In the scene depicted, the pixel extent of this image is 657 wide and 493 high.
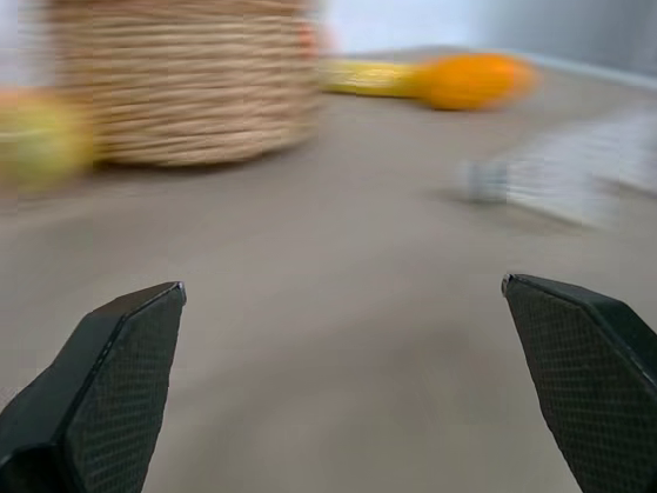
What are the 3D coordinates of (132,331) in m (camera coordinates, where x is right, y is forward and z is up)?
(-0.032, 0.074, -0.014)

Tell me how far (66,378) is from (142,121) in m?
0.296

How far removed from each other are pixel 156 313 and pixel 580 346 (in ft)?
0.245

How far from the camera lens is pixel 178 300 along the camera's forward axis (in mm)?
99

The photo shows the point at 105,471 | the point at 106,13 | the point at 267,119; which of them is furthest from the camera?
the point at 267,119

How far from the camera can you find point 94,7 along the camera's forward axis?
11.85 inches

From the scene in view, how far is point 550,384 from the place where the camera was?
3.40 inches

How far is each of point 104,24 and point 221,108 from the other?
0.302ft

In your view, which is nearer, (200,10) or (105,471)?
(105,471)

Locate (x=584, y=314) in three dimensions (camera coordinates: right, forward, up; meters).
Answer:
(0.042, 0.075, -0.011)

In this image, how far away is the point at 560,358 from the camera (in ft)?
0.271

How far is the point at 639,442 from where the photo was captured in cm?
6.3

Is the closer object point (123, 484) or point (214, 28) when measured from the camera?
point (123, 484)

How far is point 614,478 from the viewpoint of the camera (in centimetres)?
6.8

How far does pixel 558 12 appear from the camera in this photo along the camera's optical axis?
932mm

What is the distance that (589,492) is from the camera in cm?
7.3

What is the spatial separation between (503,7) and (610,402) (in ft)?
3.260
